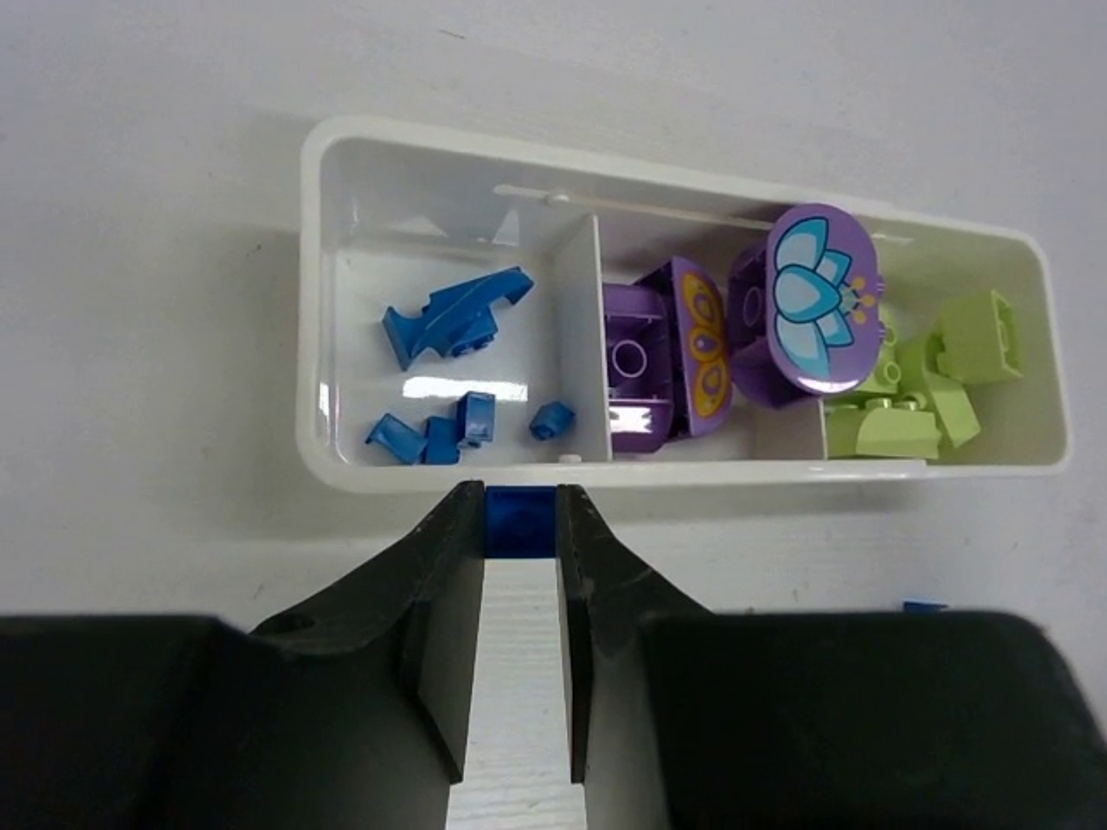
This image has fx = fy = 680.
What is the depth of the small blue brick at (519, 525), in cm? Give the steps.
Real size: about 1.5 cm
Edges: (519, 486), (519, 559)
Size in the image = 559 - 486 = 73 px
Distance = focal length * real size / size in the image = 680 * 1.5 / 73 = 14.0 cm
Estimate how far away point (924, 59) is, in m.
0.359
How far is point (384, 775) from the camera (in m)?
0.064
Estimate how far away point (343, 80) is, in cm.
24.0
